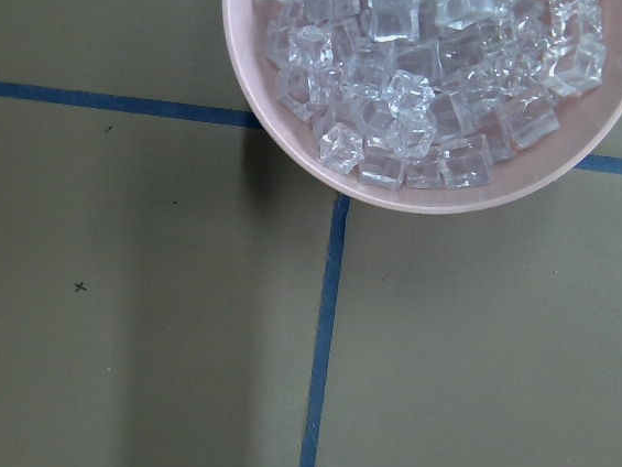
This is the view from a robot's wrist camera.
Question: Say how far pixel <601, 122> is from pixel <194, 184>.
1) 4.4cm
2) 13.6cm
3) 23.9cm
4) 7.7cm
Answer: 3

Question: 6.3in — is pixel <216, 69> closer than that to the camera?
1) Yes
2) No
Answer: 2

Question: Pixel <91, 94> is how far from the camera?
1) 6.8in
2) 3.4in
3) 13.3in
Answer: 3

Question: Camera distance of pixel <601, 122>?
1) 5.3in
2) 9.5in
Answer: 2

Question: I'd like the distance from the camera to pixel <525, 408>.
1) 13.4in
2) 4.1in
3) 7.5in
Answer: 1

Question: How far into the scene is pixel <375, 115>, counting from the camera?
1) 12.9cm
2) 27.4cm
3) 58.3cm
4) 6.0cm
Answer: 2

